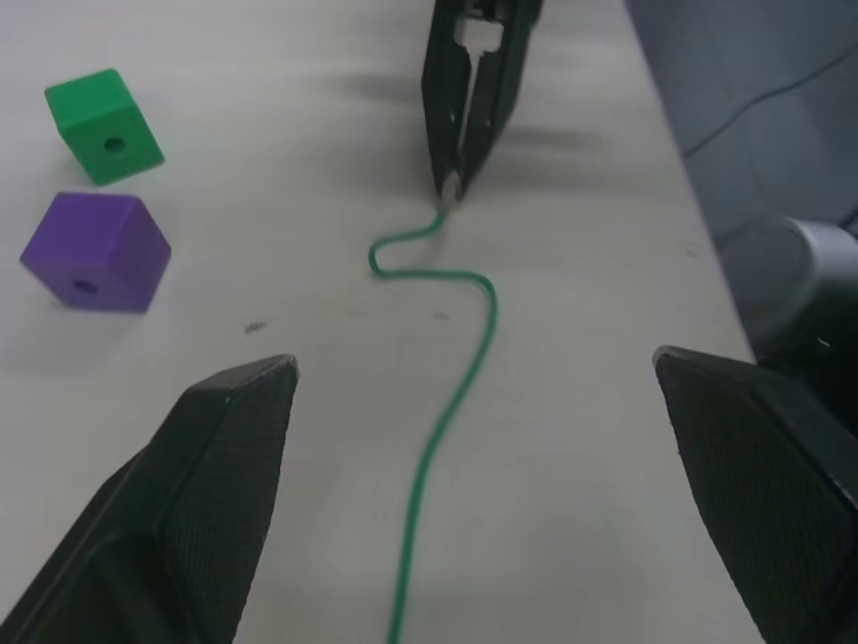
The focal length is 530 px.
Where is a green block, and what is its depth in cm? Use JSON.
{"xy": [102, 126], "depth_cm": 20.0}
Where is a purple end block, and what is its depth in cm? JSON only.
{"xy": [97, 248], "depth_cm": 16.2}
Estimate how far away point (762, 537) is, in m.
0.071
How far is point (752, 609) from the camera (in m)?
0.075
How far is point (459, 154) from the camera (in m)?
0.198
